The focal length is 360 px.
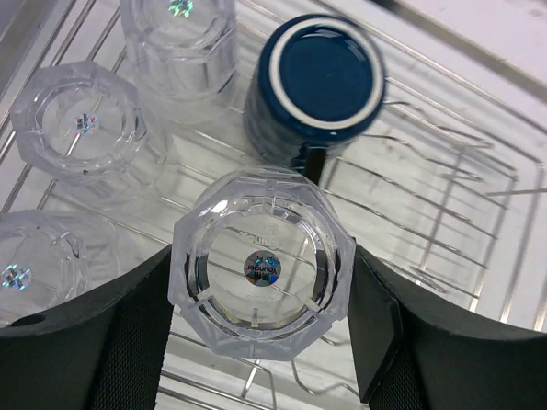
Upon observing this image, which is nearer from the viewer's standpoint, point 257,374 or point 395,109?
point 257,374

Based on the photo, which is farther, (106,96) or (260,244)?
(106,96)

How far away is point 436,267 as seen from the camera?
13.31 inches

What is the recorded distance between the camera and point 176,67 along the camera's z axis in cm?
21.1

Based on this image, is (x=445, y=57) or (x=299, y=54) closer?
(x=299, y=54)

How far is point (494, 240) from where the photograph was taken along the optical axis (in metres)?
0.354

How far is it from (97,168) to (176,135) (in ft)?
0.419

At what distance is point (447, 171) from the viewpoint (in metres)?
0.352

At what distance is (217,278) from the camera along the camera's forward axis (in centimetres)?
12.0

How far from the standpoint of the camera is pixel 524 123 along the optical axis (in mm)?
377

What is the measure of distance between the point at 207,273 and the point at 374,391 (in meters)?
0.062

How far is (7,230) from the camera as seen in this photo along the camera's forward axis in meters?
0.174

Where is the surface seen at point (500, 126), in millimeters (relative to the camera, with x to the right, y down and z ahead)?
(240, -83, 370)

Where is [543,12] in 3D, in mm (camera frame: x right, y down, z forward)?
(308, -219, 399)

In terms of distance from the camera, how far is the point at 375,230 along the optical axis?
1.086 feet

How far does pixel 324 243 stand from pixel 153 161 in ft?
0.467

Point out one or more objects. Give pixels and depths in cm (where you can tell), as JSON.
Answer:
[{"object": "dark blue mug", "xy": [318, 82], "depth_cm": 21.3}, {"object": "upside-down clear tumbler", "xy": [261, 260]}, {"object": "rack", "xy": [460, 215], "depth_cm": 34.9}]

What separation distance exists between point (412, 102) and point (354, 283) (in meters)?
0.288
